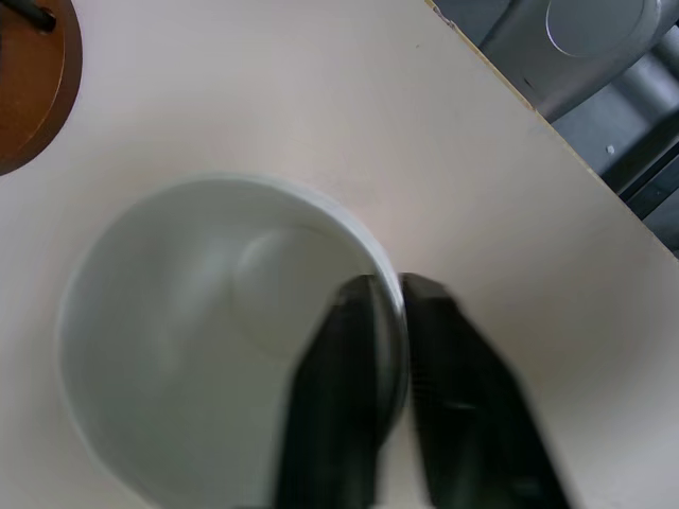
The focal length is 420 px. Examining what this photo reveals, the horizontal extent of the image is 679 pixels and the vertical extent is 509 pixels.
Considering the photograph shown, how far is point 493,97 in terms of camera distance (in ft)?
0.534

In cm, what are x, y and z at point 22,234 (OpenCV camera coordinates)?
(-13.6, -0.9, 17.7)

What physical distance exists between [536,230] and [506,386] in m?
0.117

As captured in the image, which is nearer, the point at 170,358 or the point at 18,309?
the point at 170,358

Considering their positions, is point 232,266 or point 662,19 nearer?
point 232,266

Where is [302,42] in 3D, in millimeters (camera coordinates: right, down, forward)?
(-15, -85, 164)

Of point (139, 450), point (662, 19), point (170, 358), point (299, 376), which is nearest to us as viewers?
point (299, 376)

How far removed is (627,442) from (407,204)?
136mm

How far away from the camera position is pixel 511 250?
0.550 ft

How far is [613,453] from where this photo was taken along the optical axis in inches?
6.80

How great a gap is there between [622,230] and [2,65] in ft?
0.833

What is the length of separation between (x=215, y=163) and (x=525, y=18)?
22.6cm

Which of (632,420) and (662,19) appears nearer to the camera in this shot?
(632,420)

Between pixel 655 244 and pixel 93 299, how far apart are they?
0.195 meters

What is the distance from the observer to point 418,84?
0.164 metres

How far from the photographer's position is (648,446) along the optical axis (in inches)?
6.77

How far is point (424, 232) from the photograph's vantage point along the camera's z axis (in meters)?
0.169

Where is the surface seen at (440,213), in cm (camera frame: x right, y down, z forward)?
(4.0, -1.7, 16.8)

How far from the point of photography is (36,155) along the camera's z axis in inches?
6.71

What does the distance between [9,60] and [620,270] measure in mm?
257

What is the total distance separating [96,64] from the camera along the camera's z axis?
16.8 cm

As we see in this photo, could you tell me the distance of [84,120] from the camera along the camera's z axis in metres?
0.171

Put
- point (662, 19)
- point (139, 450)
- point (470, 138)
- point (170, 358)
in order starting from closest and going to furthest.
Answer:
point (139, 450)
point (170, 358)
point (470, 138)
point (662, 19)
